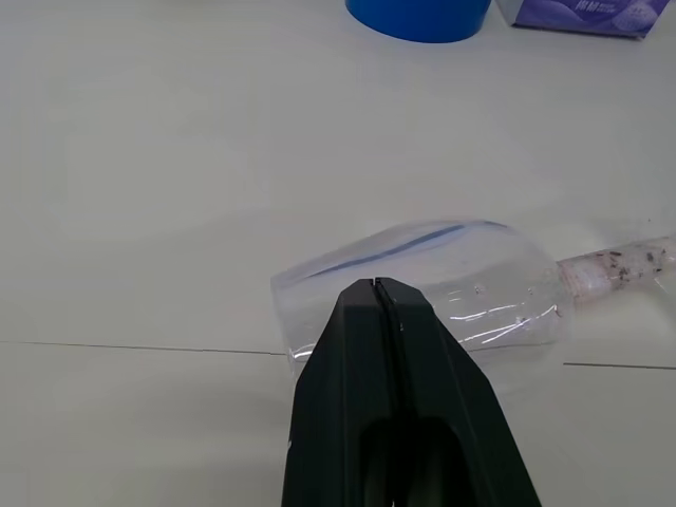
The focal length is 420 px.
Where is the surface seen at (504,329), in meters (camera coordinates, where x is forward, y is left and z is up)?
(0.136, -0.056, -0.024)

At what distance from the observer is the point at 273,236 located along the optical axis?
0.604ft

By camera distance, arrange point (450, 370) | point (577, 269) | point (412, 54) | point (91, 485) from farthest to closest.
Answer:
point (412, 54), point (577, 269), point (91, 485), point (450, 370)

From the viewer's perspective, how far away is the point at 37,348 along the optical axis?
0.15m

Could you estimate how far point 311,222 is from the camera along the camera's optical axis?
0.19 metres

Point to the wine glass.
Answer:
(423, 279)

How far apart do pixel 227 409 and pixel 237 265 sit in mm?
58

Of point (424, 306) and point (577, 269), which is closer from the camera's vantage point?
point (424, 306)

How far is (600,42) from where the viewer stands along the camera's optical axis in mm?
340

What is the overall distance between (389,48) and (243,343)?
24.9 centimetres

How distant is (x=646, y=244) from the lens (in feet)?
0.63

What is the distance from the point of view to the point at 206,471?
0.13 m

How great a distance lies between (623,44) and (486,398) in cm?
40.4

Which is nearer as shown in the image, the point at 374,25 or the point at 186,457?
the point at 186,457

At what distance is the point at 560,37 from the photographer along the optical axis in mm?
338

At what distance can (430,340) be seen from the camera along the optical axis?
0.226 ft

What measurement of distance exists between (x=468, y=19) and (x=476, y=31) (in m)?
0.02

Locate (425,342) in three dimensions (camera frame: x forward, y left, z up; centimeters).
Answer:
(6.8, -1.5, -1.4)
